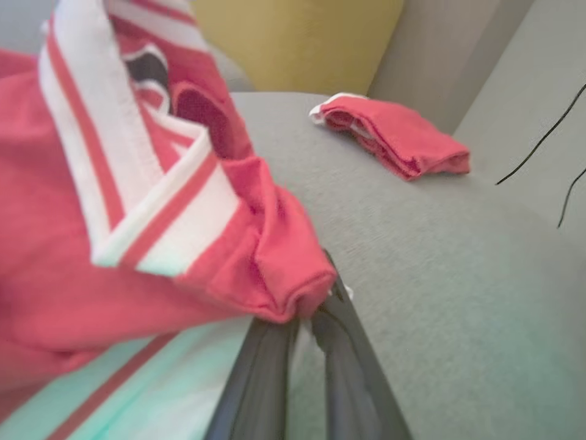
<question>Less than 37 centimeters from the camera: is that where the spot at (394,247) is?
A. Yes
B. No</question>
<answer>A.</answer>
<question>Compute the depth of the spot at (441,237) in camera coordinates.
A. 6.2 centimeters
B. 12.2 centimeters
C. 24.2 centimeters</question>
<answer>C.</answer>
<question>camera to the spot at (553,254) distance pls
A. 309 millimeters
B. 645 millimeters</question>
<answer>A.</answer>
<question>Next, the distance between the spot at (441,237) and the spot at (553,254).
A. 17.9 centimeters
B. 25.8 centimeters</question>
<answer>A.</answer>
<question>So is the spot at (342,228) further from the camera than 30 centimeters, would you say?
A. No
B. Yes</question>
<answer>A.</answer>
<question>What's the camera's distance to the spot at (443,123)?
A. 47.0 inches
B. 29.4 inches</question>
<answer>B.</answer>
